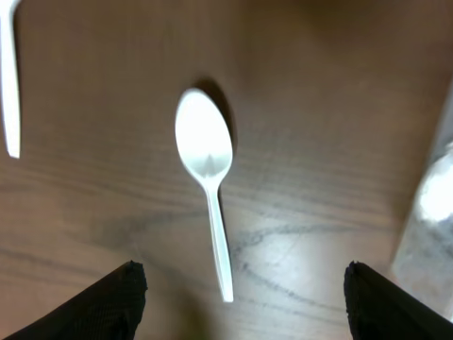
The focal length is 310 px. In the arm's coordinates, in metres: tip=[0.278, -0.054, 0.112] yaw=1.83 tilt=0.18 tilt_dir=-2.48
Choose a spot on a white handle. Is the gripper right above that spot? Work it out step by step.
White handle: at (218, 236)
Spot straight below the gripper: (252, 167)
Offset right in the image ≈ -0.025 m
Offset up in the image ≈ -0.055 m
Image right, in the arm's axes = (cos(yaw), sin(yaw)) = (cos(1.83), sin(1.83)) = (-0.256, 0.967)
Image up, in the arm's axes = (-sin(yaw), cos(yaw)) = (-0.967, -0.256)
Move = offset right × image right + offset up × image up = -0.025 × (-0.256, 0.967) + (-0.055) × (-0.967, -0.256) = (0.060, -0.010) m
Goal = tip + move = (0.278, -0.054) + (0.060, -0.010) = (0.338, -0.064) m
Distance to move = √(0.060² + (-0.010)²) = 0.061 m
Lined up (within 0.02 m)? 0.061 ≥ 0.02, so no
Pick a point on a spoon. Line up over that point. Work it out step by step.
Spoon: at (204, 143)
Spot straight below the gripper: (252, 167)
Offset right in the image ≈ -0.034 m
Offset up in the image ≈ 0.017 m
Image right, in the arm's axes = (cos(yaw), sin(yaw)) = (cos(1.83), sin(1.83)) = (-0.256, 0.967)
Image up, in the arm's axes = (-sin(yaw), cos(yaw)) = (-0.967, -0.256)
Move = offset right × image right + offset up × image up = -0.034 × (-0.256, 0.967) + 0.017 × (-0.967, -0.256) = (-0.008, -0.037) m
Goal = tip + move = (0.278, -0.054) + (-0.008, -0.037) = (0.270, -0.091) m
Distance to move = √((-0.008)² + (-0.037)²) = 0.038 m
Lined up before the move (within 0.02 m)? 0.038 ≥ 0.02, so no
